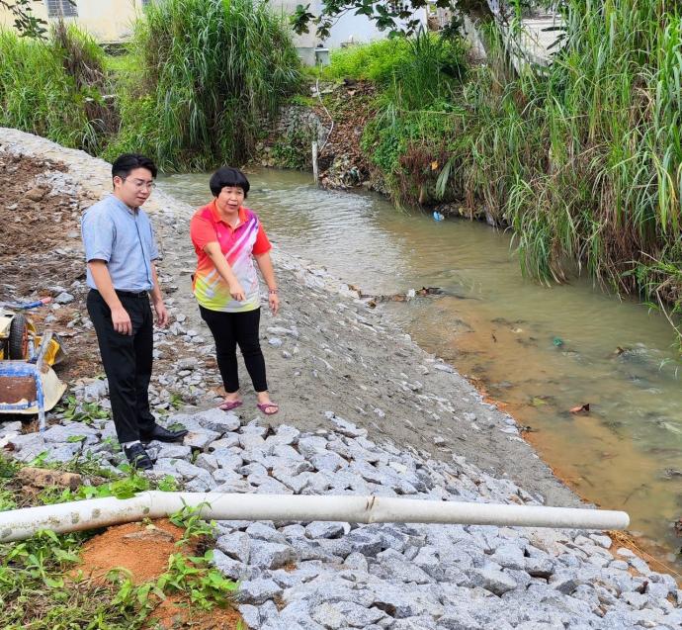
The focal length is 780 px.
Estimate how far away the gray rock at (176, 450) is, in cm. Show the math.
Endpoints: (159, 451), (191, 451)
Physical span ≈ 16.6 cm
Apparent span = 191 − 159 = 32 px
Depth = focal length × physical span / apparent span = 780 × 16.6 / 32 = 404.6 cm
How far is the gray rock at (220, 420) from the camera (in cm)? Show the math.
Endpoints: (195, 415), (240, 425)
Physical span ≈ 25.7 cm
Apparent span = √((240 − 195)² + (425 − 415)²) = 46 px
Depth = focal length × physical span / apparent span = 780 × 25.7 / 46 = 435.8 cm
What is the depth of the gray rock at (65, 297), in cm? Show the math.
Endpoints: (54, 300), (74, 297)
Physical span ≈ 16.6 cm
Apparent span = √((74 − 54)² + (300 − 297)²) = 20 px
Depth = focal length × physical span / apparent span = 780 × 16.6 / 20 = 647.4 cm
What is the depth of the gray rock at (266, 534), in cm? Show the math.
Endpoints: (245, 530), (285, 539)
Physical span ≈ 16.9 cm
Apparent span = √((285 − 245)² + (539 − 530)²) = 41 px
Depth = focal length × physical span / apparent span = 780 × 16.9 / 41 = 321.5 cm
